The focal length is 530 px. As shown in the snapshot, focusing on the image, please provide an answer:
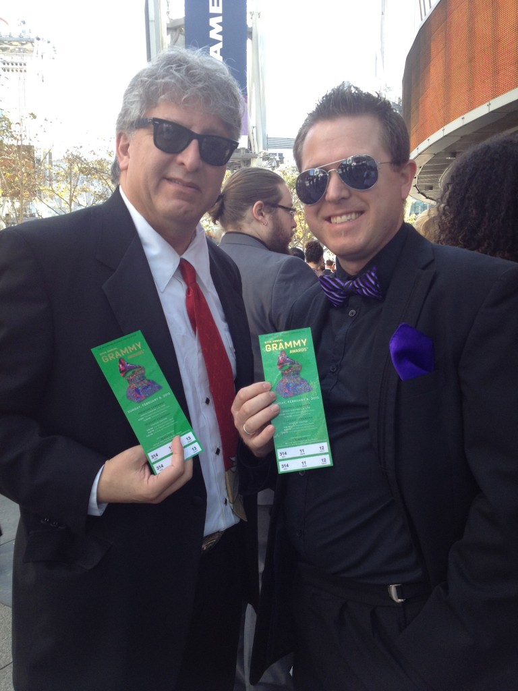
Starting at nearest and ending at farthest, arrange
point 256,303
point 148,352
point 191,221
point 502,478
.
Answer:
point 502,478
point 148,352
point 191,221
point 256,303

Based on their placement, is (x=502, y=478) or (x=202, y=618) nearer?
(x=502, y=478)

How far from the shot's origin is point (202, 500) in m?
1.84

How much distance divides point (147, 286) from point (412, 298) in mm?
872

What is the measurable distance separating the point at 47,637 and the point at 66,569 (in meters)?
0.23

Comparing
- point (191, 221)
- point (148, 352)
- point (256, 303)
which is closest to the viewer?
point (148, 352)

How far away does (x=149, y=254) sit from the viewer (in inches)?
77.1

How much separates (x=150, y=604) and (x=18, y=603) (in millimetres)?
435

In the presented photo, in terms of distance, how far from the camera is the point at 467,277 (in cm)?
151

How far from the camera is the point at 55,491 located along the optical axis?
1592mm

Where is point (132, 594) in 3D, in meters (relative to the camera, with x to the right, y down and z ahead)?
(-0.41, 0.80, 1.72)

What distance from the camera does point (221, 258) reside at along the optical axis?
2490 mm

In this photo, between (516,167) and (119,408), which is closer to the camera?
(119,408)

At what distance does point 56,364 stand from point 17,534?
713 millimetres

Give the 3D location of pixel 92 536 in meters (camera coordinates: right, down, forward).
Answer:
(-0.53, 0.60, 1.69)

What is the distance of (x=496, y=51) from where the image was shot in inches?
359

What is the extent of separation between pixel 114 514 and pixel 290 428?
627 millimetres

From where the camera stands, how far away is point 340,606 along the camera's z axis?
170 centimetres

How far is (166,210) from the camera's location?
192cm

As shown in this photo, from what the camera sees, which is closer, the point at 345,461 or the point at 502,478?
the point at 502,478

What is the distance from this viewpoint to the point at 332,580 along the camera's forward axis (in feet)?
5.65

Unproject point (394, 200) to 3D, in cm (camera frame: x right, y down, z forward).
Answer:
(46, -49, 179)

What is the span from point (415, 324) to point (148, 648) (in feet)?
4.48
